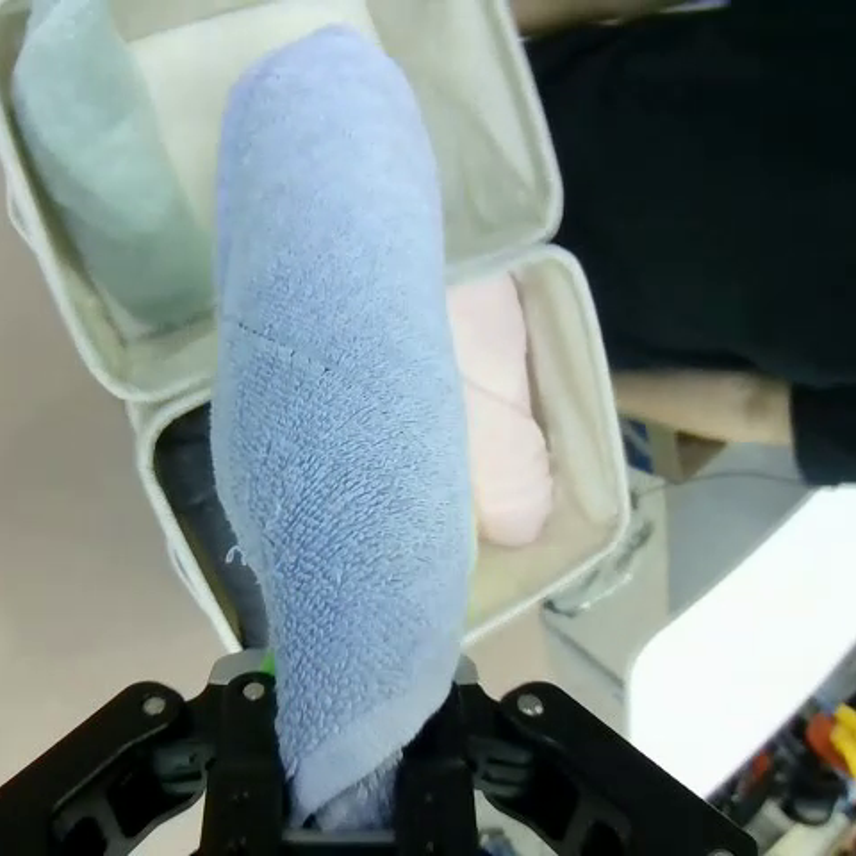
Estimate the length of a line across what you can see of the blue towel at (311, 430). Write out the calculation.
Real span ≈ 5.2 cm
Opposite edges: (212, 440), (462, 417)
Span in the image = √((462 - 212)² + (440 - 417)²) = 251 px
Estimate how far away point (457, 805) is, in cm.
8.0
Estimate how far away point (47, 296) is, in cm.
39.3
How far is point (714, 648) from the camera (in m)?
0.82
